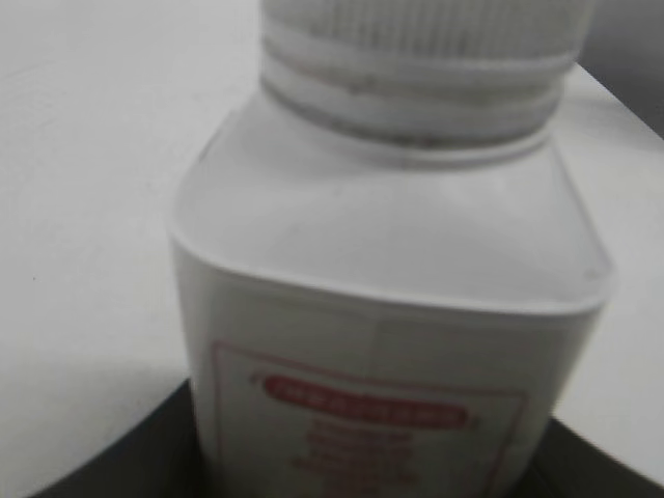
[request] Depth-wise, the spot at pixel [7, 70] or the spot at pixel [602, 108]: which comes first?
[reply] Looks like the spot at pixel [7, 70].
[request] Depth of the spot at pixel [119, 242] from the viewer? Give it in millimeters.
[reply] It's 183mm away.
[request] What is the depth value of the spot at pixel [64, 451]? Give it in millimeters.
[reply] The camera is 114mm from the spot at pixel [64, 451].
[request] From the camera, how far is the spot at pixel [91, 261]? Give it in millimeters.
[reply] It's 171mm away.
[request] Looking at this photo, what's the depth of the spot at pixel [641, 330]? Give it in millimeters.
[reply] Approximately 179mm.
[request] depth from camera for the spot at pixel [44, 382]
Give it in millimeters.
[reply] The camera is 129mm from the spot at pixel [44, 382].
